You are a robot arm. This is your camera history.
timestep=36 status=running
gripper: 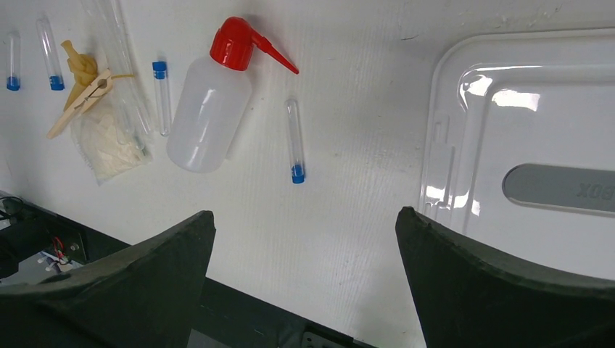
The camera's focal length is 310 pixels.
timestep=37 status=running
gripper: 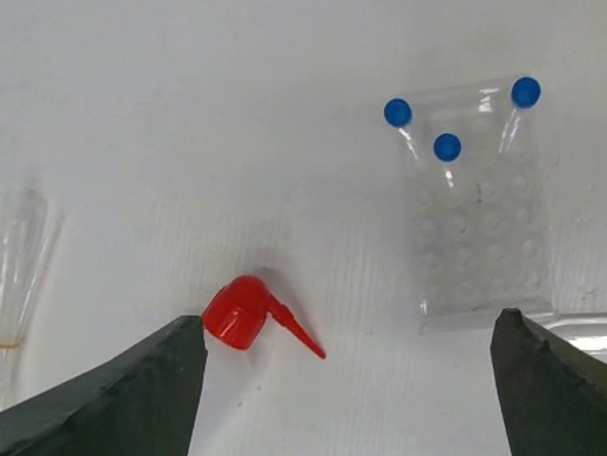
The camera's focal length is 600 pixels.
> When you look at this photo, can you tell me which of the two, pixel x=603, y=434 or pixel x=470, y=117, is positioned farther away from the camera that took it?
pixel x=470, y=117
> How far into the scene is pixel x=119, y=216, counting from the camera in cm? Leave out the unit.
41
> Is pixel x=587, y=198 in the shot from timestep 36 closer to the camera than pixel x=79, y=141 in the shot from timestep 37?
yes
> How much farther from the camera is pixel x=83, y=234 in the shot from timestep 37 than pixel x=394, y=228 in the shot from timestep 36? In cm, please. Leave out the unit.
10
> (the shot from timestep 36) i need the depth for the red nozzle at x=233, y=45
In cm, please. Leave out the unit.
26
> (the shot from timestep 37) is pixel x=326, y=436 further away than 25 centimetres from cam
yes
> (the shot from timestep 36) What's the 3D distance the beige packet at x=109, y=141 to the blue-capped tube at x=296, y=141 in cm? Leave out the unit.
25
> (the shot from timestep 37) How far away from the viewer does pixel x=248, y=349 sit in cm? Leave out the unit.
38
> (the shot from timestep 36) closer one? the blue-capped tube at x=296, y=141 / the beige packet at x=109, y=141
blue-capped tube
